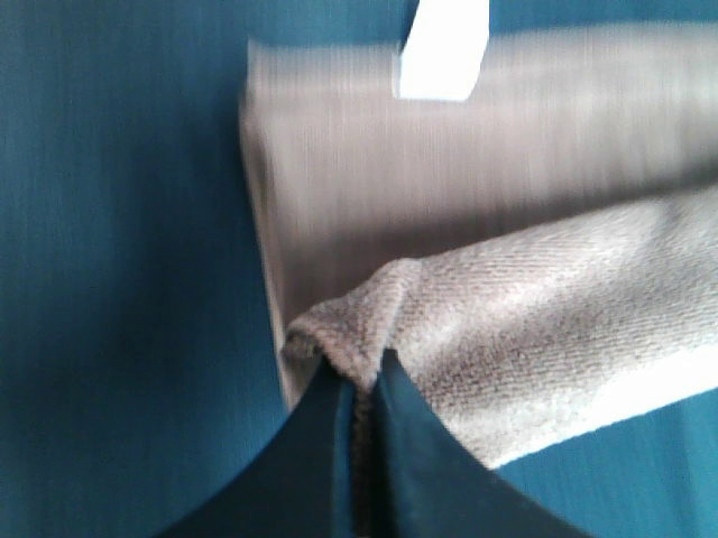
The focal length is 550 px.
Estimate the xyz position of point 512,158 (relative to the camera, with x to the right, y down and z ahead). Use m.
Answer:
(0.061, -0.034, 0.217)

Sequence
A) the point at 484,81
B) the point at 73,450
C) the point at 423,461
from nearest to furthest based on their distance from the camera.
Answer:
the point at 423,461 → the point at 73,450 → the point at 484,81

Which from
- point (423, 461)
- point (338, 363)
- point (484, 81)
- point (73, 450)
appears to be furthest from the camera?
point (484, 81)

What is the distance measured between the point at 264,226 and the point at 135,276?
0.138 ft

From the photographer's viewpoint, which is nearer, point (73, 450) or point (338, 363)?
point (338, 363)

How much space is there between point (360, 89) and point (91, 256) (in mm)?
105

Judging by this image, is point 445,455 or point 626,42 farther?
point 626,42

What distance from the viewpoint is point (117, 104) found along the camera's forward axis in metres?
0.166

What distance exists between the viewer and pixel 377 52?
7.96 inches

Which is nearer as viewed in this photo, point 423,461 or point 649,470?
point 423,461

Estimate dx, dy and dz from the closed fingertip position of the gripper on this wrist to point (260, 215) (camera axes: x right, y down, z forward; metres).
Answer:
(-0.032, -0.041, 0.062)

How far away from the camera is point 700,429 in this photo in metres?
0.253

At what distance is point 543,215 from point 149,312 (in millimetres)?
148

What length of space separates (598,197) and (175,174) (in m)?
0.163

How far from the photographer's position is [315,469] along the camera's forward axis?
0.074 metres

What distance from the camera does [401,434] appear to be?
8.3cm

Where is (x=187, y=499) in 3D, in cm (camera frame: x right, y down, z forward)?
(-5.1, 7.7, 16.8)

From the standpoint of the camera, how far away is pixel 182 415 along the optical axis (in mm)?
169

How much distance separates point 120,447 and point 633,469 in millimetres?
204

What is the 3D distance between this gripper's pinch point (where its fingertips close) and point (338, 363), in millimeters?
18

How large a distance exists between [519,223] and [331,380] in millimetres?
136

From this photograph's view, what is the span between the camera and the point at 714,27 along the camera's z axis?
0.256m

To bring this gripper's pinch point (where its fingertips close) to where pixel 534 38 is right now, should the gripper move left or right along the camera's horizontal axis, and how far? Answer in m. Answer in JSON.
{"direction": "right", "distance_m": 0.072}

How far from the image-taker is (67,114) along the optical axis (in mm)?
162

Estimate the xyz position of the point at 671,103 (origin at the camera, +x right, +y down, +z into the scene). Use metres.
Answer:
(0.135, -0.061, 0.241)

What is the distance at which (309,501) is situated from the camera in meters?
0.065

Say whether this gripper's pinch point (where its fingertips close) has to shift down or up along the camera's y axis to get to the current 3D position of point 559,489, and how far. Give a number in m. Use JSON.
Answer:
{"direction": "down", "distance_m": 0.067}
